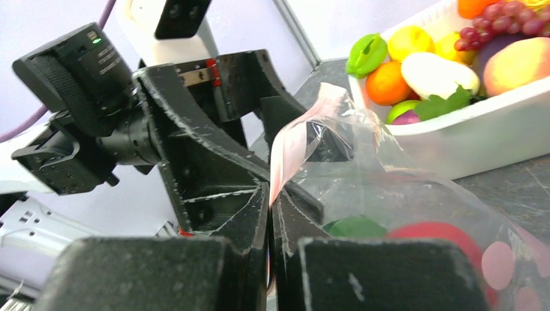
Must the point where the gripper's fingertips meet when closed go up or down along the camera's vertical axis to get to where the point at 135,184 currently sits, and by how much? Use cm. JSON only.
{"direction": "down", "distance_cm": 5.7}

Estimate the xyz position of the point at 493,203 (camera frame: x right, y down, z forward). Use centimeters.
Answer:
(28.4, 6.0, 35.8)

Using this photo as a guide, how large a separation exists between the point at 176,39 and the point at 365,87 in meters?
0.365

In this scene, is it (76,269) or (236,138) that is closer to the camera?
(76,269)

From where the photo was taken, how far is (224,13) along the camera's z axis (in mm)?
789

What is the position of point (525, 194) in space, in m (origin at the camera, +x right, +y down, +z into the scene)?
(0.313, 0.047, 0.346)

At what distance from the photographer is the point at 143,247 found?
3.3 cm

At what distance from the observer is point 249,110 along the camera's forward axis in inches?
9.26

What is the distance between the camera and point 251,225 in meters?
0.088

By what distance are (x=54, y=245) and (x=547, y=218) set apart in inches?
25.12

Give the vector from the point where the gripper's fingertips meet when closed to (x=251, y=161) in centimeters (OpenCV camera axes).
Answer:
(-1.0, -1.4, 0.2)

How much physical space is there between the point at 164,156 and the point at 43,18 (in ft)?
2.132

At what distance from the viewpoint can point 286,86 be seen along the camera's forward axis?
967 millimetres

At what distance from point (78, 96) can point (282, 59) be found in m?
0.805

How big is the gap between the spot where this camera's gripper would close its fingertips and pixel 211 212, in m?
0.047

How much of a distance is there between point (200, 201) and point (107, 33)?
65.9 centimetres

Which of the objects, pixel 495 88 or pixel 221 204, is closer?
pixel 221 204

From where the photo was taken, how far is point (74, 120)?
0.216 metres

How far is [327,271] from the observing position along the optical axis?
3.1 cm

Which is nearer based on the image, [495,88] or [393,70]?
[495,88]

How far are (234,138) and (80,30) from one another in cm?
13.2

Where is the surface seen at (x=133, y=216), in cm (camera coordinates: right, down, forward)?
(-37.9, 16.3, 75.4)

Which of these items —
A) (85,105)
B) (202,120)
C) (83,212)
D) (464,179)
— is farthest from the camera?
(83,212)

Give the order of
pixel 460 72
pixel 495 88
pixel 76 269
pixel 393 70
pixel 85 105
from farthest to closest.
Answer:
pixel 393 70
pixel 460 72
pixel 495 88
pixel 85 105
pixel 76 269

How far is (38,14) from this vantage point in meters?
0.564

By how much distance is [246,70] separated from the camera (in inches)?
9.20

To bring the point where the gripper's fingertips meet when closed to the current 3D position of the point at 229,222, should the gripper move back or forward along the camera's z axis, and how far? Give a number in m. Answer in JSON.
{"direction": "back", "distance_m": 0.058}
